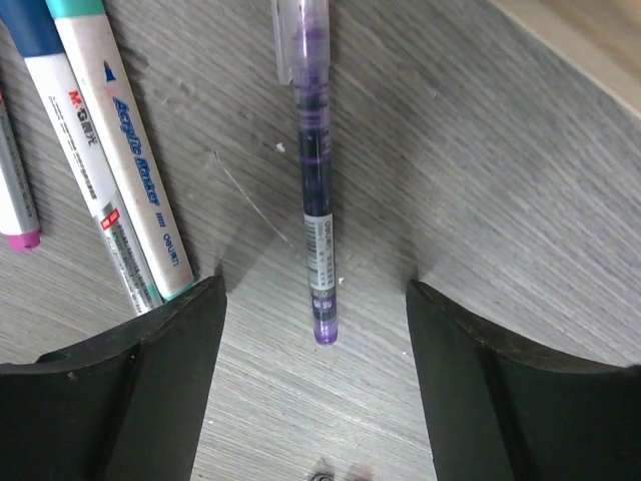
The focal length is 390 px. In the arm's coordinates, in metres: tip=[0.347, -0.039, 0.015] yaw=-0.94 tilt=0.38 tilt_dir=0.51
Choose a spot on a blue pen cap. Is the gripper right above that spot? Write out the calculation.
Blue pen cap: pixel (30, 24)
Where the gripper would land: (315, 286)
Error right in the image ≈ -0.072 m
Error up in the image ≈ 0.087 m
Image right, in the arm's axes = (cos(yaw), sin(yaw)) = (cos(-0.94), sin(-0.94)) = (0.590, -0.808)
Image up, in the arm's axes = (-sin(yaw), cos(yaw)) = (0.808, 0.590)
Move = error right × image right + error up × image up = -0.072 × (0.590, -0.808) + 0.087 × (0.808, 0.590) = (0.028, 0.110) m
Target = tip + move = (0.347, -0.039) + (0.028, 0.110) = (0.375, 0.071) m
Distance to move = √(0.028² + 0.110²) = 0.114 m
Lined up (within 0.02 m)? 0.114 ≥ 0.02, so no
